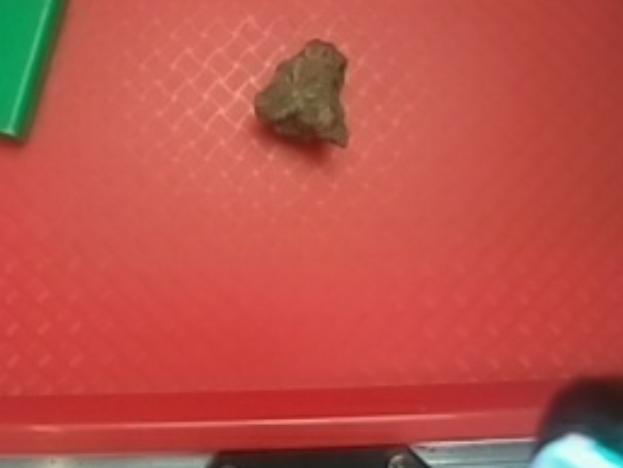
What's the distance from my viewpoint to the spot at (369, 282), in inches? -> 12.1 inches
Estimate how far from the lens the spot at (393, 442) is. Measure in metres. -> 0.287 metres
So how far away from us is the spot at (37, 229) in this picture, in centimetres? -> 29.7 centimetres
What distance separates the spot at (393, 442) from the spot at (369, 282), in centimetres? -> 5.9 centimetres
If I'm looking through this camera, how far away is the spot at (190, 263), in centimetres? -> 30.1 centimetres
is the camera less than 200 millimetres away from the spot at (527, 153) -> nope
